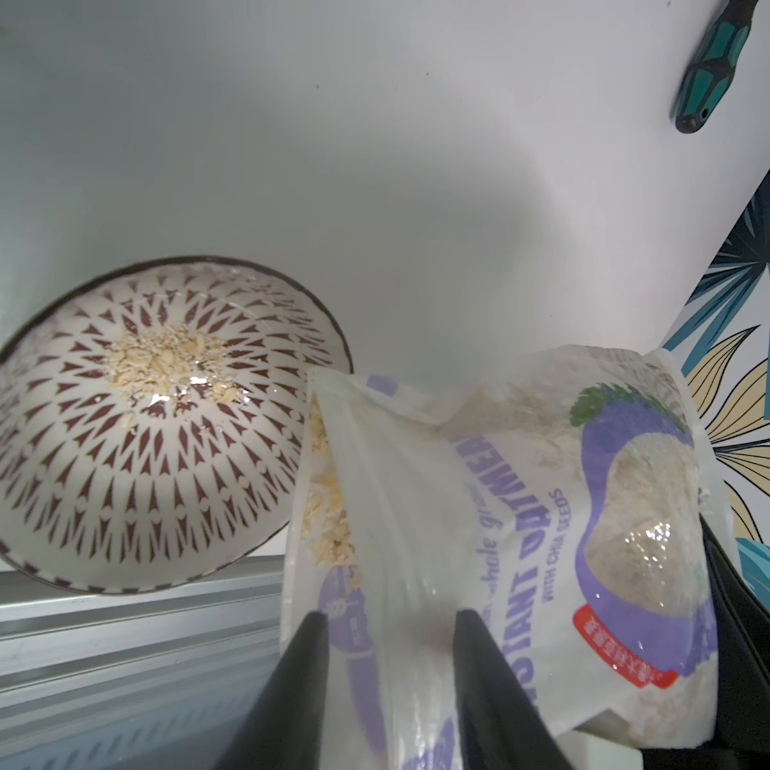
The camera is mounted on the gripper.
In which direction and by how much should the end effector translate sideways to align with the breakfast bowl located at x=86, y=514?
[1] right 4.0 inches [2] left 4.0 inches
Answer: [2]
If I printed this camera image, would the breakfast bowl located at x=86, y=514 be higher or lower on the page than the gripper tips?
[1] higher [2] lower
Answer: [1]
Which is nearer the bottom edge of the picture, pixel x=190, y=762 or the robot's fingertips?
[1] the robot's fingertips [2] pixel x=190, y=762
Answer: [2]
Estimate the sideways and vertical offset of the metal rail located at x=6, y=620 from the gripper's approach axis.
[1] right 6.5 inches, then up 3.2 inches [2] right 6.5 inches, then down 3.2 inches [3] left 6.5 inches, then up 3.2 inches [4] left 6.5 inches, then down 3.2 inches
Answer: [4]
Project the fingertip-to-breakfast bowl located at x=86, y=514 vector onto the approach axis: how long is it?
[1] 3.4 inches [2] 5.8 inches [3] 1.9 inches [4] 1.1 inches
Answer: [3]
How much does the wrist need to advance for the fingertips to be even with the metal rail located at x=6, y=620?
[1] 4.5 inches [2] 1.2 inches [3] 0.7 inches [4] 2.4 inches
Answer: [4]
